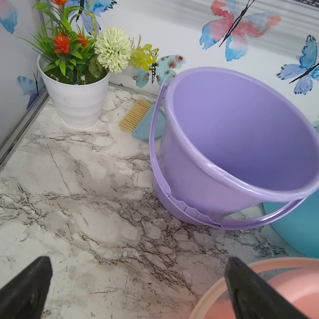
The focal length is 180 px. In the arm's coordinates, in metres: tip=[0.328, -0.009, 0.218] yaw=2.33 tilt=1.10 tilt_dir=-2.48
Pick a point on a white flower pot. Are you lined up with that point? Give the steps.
White flower pot: pixel (75, 102)
Going straight down, the gripper lands at: (110, 286)
Error right in the image ≈ -0.090 m
Error up in the image ≈ 0.260 m
Image right, in the arm's axes = (cos(yaw), sin(yaw)) = (cos(2.33), sin(2.33)) = (-0.688, 0.725)
Image up, in the arm's axes = (-sin(yaw), cos(yaw)) = (-0.725, -0.688)
Move = error right · image right + error up · image up = -0.090 · (-0.688, 0.725) + 0.260 · (-0.725, -0.688) = (-0.127, -0.244) m
New position = tip + move = (0.328, -0.009) + (-0.127, -0.244) = (0.201, -0.253) m
Length of the move = √((-0.127)² + (-0.244)²) = 0.275 m
Lined up (within 0.02 m)? 0.275 ≥ 0.02, so no
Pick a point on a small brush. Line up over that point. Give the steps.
Small brush: pixel (140, 119)
Going straight down, the gripper lands at: (110, 286)
Error right in the image ≈ 0.047 m
Error up in the image ≈ 0.325 m
Image right, in the arm's axes = (cos(yaw), sin(yaw)) = (cos(2.33), sin(2.33)) = (-0.688, 0.725)
Image up, in the arm's axes = (-sin(yaw), cos(yaw)) = (-0.725, -0.688)
Move = error right · image right + error up · image up = 0.047 · (-0.688, 0.725) + 0.325 · (-0.725, -0.688) = (-0.268, -0.190) m
New position = tip + move = (0.328, -0.009) + (-0.268, -0.190) = (0.060, -0.199) m
Length of the move = √((-0.268)² + (-0.190)²) = 0.329 m
Already lined up (within 0.02 m)? 0.329 ≥ 0.02, so no
